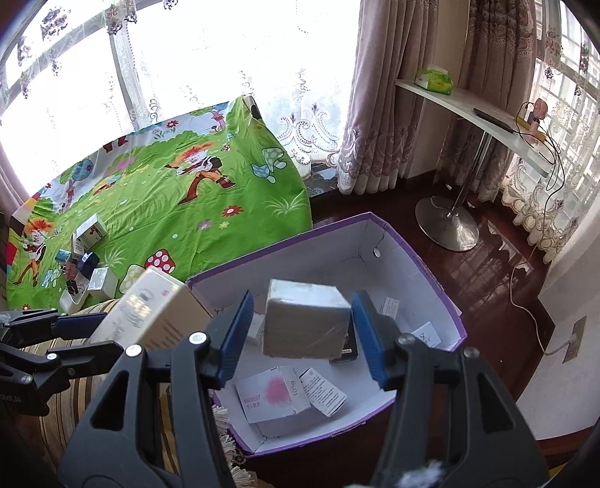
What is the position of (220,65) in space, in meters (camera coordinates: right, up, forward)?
(-0.287, 0.582, 0.608)

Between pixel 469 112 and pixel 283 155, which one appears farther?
pixel 469 112

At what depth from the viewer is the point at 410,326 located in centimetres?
33.1

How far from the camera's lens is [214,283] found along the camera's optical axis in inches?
12.19

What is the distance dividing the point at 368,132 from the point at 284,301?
0.970 meters

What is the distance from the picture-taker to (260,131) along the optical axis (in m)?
0.431

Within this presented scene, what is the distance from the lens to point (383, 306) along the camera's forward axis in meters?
0.334

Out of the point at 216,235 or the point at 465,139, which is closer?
the point at 216,235

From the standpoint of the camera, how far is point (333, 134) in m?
1.076

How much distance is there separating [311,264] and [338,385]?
202 millimetres

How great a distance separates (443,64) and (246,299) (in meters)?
1.301

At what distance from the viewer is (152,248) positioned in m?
0.328

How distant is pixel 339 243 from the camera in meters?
0.379

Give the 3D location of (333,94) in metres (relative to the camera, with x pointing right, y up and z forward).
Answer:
(0.132, 0.611, 0.877)

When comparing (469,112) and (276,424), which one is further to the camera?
(469,112)

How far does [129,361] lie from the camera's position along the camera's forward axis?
0.176 ft

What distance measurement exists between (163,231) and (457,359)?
1.377 ft
